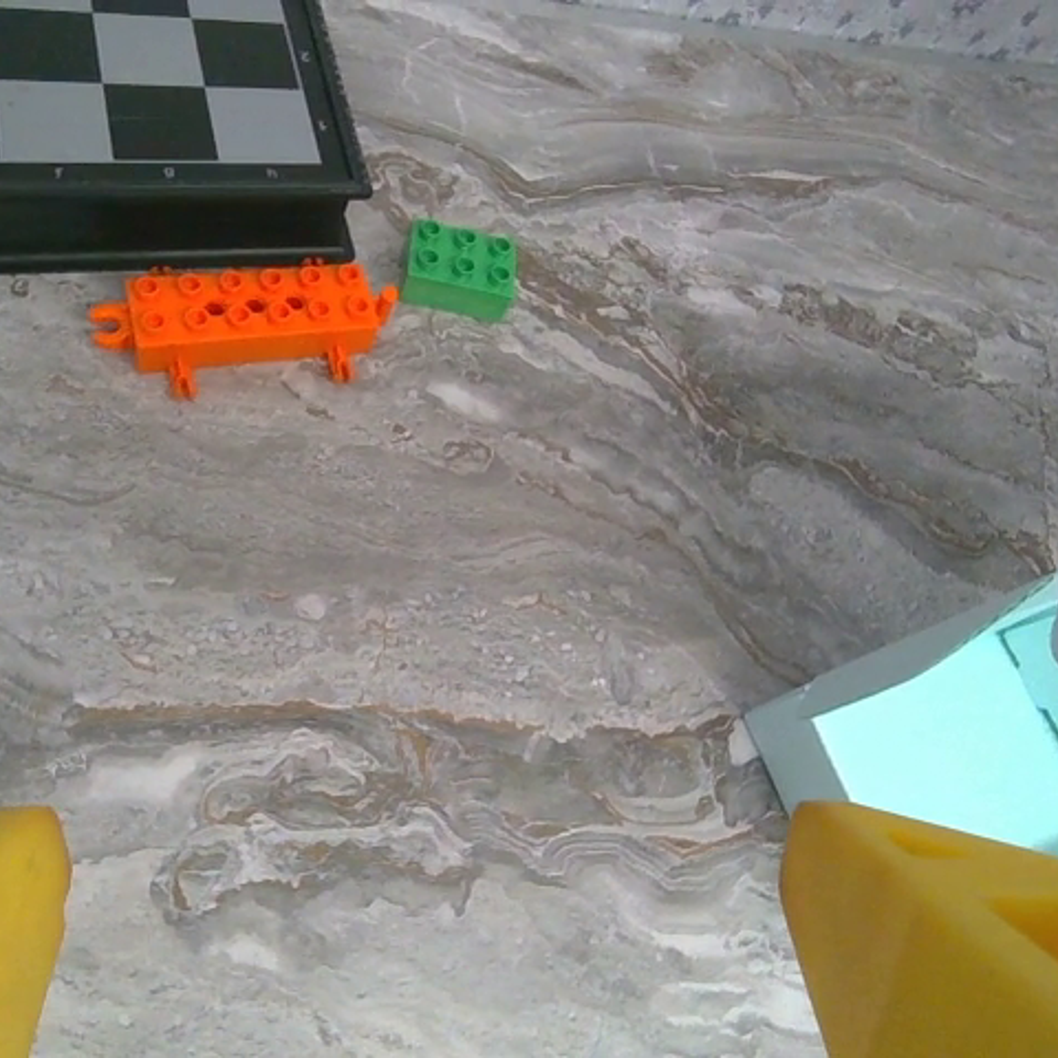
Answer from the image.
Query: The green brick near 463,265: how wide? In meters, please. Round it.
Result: About 0.05 meters across.
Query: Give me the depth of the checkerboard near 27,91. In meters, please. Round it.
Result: The depth is 0.33 meters.
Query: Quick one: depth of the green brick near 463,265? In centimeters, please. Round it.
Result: 38 centimeters, roughly.
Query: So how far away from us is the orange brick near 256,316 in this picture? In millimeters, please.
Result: Its depth is about 341 millimeters.
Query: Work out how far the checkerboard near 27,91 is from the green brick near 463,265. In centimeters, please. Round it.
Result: Around 18 centimeters.
